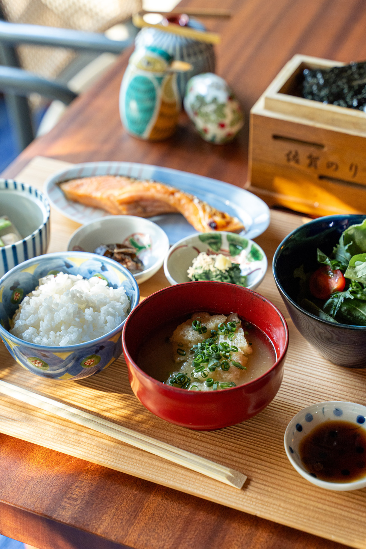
breadth of the red lacquer soup bowl seen at (204, 402): 11.9 centimetres.
length (the grilled salmon fillet): 18.2 centimetres.
true length of the white oval plate seen at (169, 176): 22.7 centimetres.
the ceramic penguin figurine measured length: 10.3 centimetres.
